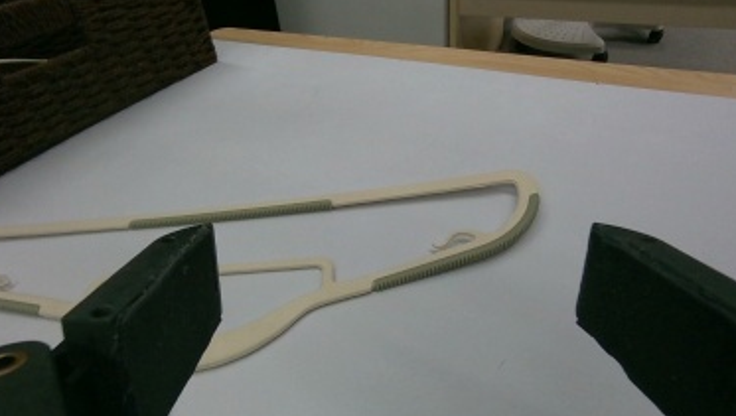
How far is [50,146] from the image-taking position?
1.334ft

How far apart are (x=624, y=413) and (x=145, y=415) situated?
182 millimetres

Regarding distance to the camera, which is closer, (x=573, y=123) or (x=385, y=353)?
(x=385, y=353)

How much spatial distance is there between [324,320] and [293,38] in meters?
0.503

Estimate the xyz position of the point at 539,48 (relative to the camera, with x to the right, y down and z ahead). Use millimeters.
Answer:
(695, -648, 1757)

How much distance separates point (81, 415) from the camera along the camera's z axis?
62 mm

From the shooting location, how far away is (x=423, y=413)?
7.17 inches

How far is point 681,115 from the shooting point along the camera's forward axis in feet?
1.087

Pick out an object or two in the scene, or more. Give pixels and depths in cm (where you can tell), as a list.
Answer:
- white table [535, 119]: 35.1 cm
- cream hanger [338, 247]

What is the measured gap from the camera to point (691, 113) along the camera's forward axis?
0.333 m

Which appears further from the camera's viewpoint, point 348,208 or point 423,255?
point 348,208

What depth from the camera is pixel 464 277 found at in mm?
236

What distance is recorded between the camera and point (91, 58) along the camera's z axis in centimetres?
41.5

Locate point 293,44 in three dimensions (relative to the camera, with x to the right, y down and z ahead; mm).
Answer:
(-104, -225, 592)

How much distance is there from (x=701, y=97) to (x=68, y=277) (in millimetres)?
486

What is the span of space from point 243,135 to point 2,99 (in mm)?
205

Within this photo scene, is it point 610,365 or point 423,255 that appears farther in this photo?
point 423,255

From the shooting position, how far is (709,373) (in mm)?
67
